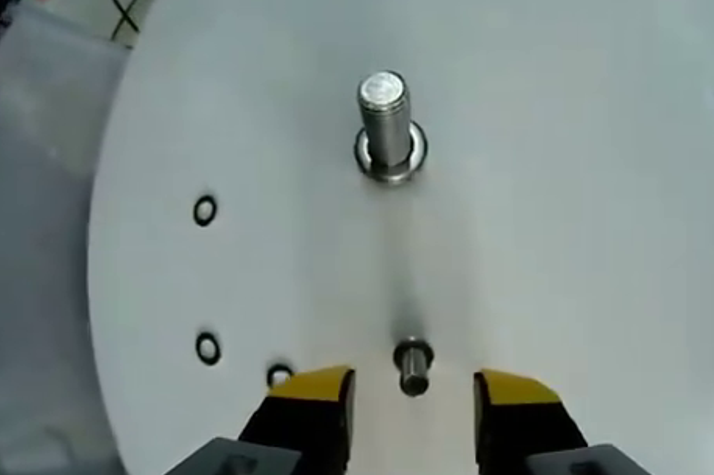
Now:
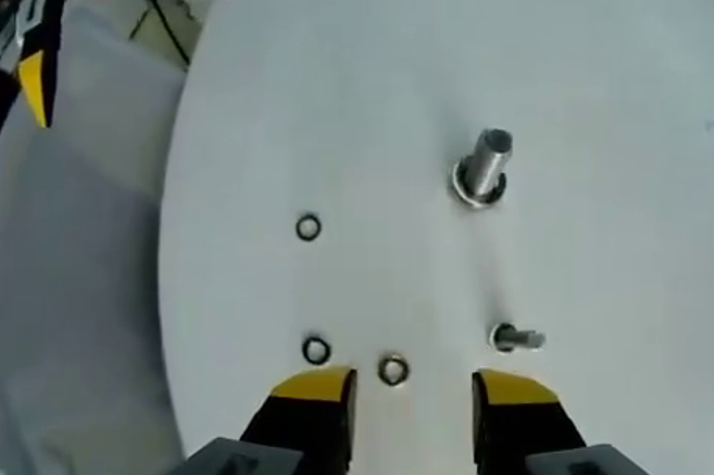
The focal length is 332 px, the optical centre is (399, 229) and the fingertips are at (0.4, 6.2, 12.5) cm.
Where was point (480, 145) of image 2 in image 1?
[362, 105]
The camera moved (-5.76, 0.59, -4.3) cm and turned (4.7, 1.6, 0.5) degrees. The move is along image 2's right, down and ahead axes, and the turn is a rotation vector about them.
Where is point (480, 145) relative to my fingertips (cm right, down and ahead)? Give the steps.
In image 1: (362, 105)
Lens distortion: small
With the camera's turn undone = (362, 105) rotated by (-4.7, -1.6, -0.5) degrees = (353, 135)
Shift in x = 353 − 480 = -127 px
Pixels from centre = 353 − 399 = -46 px
Depth = (focal length × move right − pixels from centre × move ahead) ÷ shift = (332 × (-5.76) − (-46) × (-4.3)) ÷ (-127) = (-1912.32 − 197.8) ÷ (-127) = -2110.12 ÷ (-127) = 16.6 cm
Right of the camera ≈ 4.2 cm
Down from the camera ≈ -4.4 cm
Offset = (right, down, depth) − fingertips = (4.2, -4.4, 16.6) − (0.4, 6.2, 12.5) = (3.8, -10.6, 4.1) cm
Between the fingers? no
